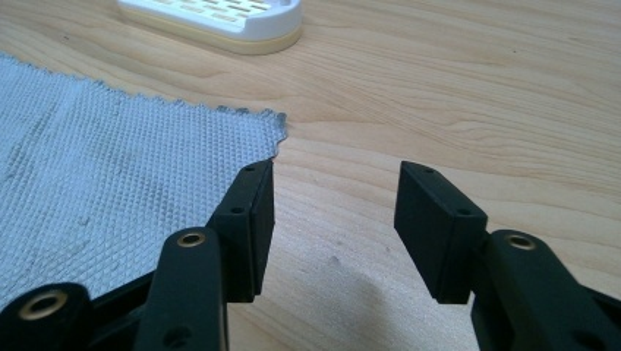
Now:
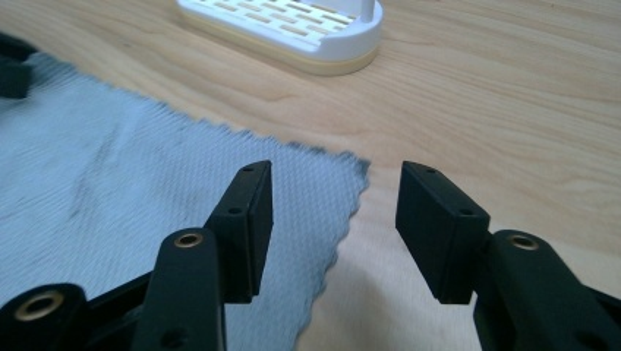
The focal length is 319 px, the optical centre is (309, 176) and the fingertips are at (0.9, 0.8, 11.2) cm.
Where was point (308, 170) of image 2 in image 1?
[233, 128]
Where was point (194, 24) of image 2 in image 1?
[132, 17]
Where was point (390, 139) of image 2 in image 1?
[308, 101]
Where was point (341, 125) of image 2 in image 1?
[266, 92]
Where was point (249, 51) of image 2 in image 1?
[185, 39]
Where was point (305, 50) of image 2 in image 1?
[232, 31]
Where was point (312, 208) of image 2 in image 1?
[235, 158]
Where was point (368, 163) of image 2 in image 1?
[284, 117]
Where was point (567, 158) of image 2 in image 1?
[455, 107]
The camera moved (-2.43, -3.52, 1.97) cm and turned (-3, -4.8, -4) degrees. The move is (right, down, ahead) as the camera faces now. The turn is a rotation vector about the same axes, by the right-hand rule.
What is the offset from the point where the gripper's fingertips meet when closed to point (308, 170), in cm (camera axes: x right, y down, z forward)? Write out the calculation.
In image 1: (233, 128)
Lens distortion: small
With the camera's turn undone = (233, 128) rotated by (3, 4.8, 4) degrees = (264, 107)
Disparity in y = 107 − 170 = -63 px
Pixels from centre = 107 − 176 = -69 px
Depth = (focal length × move down − pixels from centre × move ahead) / disparity = (319 × (-3.52) − (-69) × 1.97) / (-63) = (-1122.88 − (-135.93)) / (-63) = -986.95 / (-63) = 15.7 cm
Right of the camera = (x − centre x) × depth / focal length = (308 − 309) × 15.7 / 319 = 0.0 cm
Down from the camera = (y − centre y) × depth / focal length = (170 − 176) × 15.7 / 319 = -0.3 cm
From the fingertips = (right, down, depth) − fingertips = (0.0, -0.3, 15.7) − (0.9, 0.8, 11.2) = (-0.9, -1.1, 4.5) cm
Between the fingers? no
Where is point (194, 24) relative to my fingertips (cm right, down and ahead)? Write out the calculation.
In image 1: (132, 17)
Lens distortion: small
With the camera's turn undone = (132, 17) rotated by (3, 4.8, 4) degrees = (173, -8)
Disparity in y = -8 − 24 = -32 px
Pixels from centre = -8 − 176 = -184 px
Depth = (focal length × move down − pixels from centre × move ahead) / disparity = (319 × (-3.52) − (-184) × 1.97) / (-32) = (-1122.88 − (-362.48)) / (-32) = -760.4 / (-32) = 23.8 cm
Right of the camera = (x − centre x) × depth / focal length = (194 − 309) × 23.8 / 319 = -8.6 cm
Down from the camera = (y − centre y) × depth / focal length = (24 − 176) × 23.8 / 319 = -11.3 cm
From the fingertips = (right, down, depth) − fingertips = (-8.6, -11.3, 23.8) − (0.9, 0.8, 11.2) = (-9.5, -12.1, 12.6) cm
Between the fingers? no
